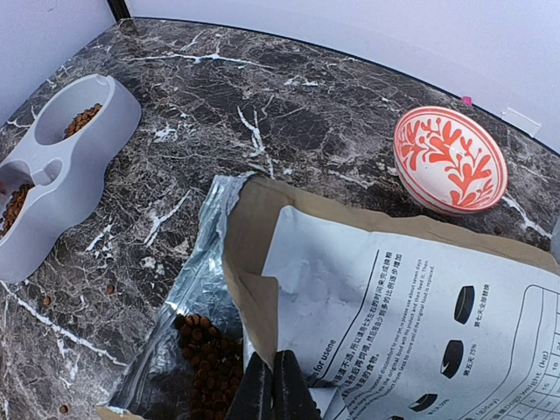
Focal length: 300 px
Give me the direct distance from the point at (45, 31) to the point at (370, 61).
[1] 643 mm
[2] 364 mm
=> 1
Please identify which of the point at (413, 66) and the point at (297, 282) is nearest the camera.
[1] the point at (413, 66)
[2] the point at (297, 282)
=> 2
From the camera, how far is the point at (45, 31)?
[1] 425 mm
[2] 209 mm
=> 1
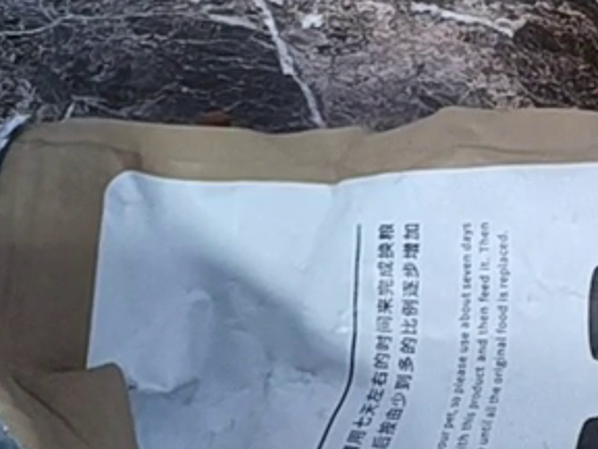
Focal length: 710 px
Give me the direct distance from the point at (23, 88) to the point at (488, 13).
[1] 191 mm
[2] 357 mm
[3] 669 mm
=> 1
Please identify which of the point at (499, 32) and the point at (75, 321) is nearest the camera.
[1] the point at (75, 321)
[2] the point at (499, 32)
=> 1
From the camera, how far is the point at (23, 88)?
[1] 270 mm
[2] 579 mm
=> 1
